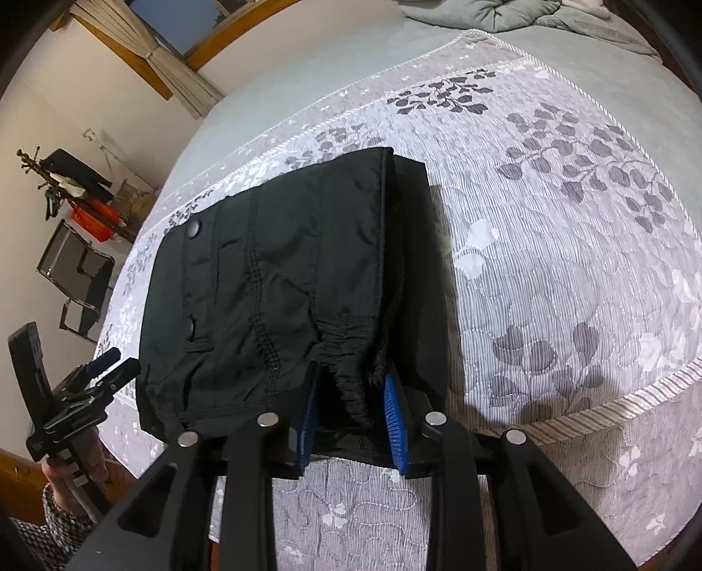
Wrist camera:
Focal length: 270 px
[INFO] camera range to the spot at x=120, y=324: 486 mm
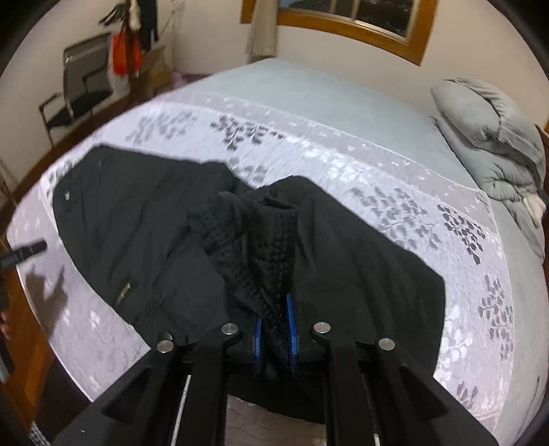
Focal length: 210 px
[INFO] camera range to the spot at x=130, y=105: 1492 mm
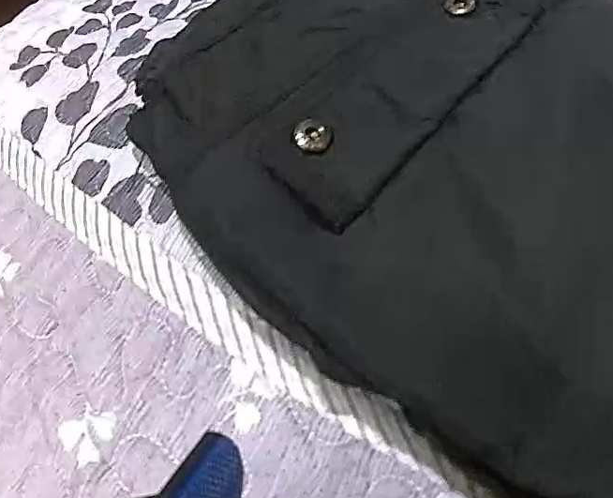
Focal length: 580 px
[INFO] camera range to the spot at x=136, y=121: 235 mm
